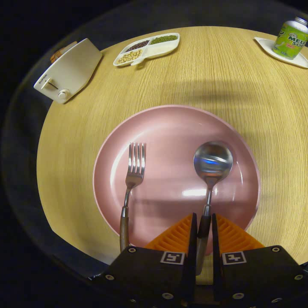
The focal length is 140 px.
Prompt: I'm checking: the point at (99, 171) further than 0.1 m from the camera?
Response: Yes.

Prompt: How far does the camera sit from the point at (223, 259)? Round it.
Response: 0.05 m.

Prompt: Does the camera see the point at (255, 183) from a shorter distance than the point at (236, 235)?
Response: No.

